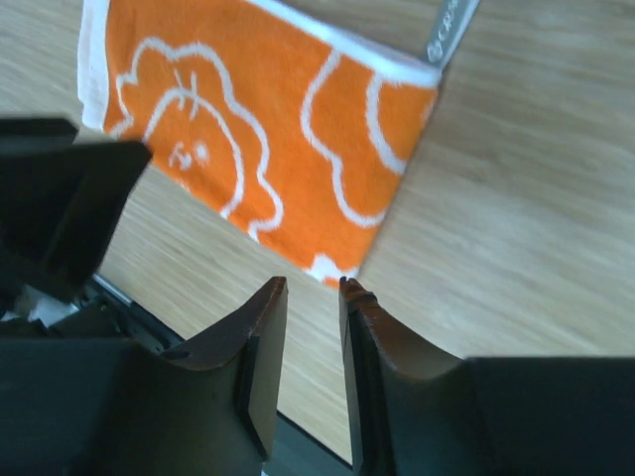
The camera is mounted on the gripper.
What is the lateral distance, with direction, from the gripper tips to the grey tag?
A: 6 cm to the left B: 6 cm to the right
B: 6 cm to the right
how far do the fingers have to go forward to get to the grey tag
A: 4 cm B: 9 cm C: 2 cm D: 18 cm
B: 9 cm
Are my finger tips less than 18 cm off from the orange-print towel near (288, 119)?
A: No B: Yes
B: Yes
